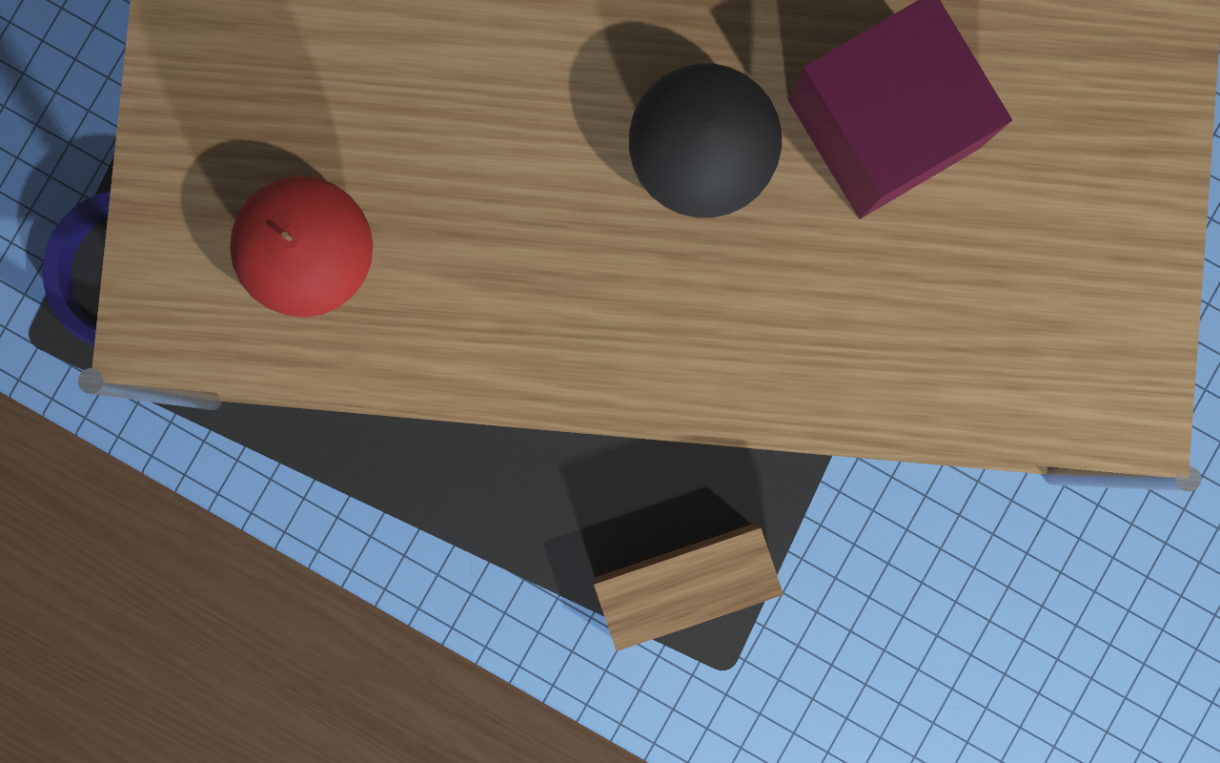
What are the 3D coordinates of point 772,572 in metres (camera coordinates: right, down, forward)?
(0.090, 0.106, 0.919)

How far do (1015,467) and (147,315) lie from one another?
19.85 inches

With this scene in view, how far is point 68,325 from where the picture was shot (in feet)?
3.149

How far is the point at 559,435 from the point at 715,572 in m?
0.131

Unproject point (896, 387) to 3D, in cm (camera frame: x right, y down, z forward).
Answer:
(13.0, 0.3, 75.2)

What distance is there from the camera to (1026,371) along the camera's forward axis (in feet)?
2.469

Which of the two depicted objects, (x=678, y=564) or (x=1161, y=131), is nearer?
(x=1161, y=131)

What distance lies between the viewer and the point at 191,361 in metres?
0.753

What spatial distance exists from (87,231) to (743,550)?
429 millimetres

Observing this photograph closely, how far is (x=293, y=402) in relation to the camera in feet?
3.199

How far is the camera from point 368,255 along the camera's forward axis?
0.722m

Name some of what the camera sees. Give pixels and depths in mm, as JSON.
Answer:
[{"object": "ball", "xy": [704, 140], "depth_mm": 691}]

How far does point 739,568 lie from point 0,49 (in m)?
0.535

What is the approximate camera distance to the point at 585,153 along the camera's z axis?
0.758 meters

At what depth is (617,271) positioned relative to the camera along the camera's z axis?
2.477ft

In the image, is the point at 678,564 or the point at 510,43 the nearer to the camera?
the point at 510,43

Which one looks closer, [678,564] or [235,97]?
[235,97]

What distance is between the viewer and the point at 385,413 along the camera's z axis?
975mm
